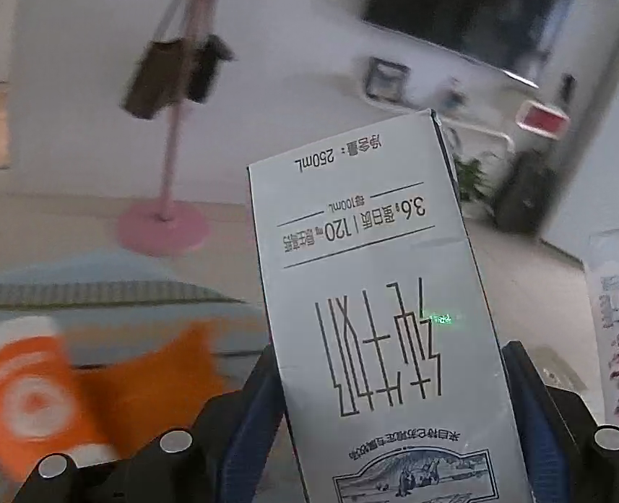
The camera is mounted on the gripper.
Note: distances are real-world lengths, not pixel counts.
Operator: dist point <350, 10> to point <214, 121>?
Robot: About 0.70 m apart.
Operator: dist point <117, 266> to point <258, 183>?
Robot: About 0.29 m apart.
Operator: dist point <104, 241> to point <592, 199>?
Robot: About 2.55 m apart.
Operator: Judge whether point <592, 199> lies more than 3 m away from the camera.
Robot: no
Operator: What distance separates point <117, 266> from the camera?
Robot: About 0.38 m.
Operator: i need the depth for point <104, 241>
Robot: 1.53 m, roughly.
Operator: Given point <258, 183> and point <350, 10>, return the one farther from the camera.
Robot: My answer is point <350, 10>.
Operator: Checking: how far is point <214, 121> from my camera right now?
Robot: The depth is 1.72 m.
